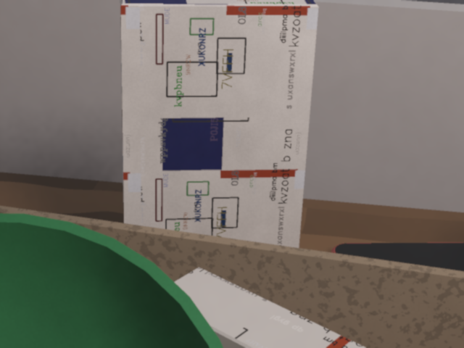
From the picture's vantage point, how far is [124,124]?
404mm

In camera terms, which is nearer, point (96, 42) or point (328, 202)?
point (328, 202)

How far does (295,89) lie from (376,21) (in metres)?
0.27

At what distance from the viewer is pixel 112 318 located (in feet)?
0.82

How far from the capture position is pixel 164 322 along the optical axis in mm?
234

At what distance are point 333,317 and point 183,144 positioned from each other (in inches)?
3.99

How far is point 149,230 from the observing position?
1.312 ft

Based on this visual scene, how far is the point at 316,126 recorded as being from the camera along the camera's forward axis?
69.4 cm

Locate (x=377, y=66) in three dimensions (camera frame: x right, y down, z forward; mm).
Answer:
(106, -79, 668)

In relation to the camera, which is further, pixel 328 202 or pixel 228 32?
pixel 328 202

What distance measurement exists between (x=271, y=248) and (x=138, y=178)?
0.07 metres

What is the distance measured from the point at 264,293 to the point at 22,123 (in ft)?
1.25

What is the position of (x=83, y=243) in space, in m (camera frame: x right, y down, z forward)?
(-0.040, 0.019, 0.244)

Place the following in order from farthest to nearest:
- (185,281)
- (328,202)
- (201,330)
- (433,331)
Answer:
1. (328,202)
2. (433,331)
3. (185,281)
4. (201,330)

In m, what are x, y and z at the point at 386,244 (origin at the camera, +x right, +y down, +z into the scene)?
(0.090, 0.041, 0.530)

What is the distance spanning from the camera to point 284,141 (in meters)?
0.42

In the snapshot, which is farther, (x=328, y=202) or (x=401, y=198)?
(x=401, y=198)

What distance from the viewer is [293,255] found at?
0.39 metres

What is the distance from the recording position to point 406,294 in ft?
1.26

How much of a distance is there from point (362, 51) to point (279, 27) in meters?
0.28

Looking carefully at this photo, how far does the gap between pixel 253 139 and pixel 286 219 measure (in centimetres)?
4.6

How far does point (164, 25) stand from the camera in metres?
0.39

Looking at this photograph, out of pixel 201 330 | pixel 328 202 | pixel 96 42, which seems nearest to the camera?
pixel 201 330
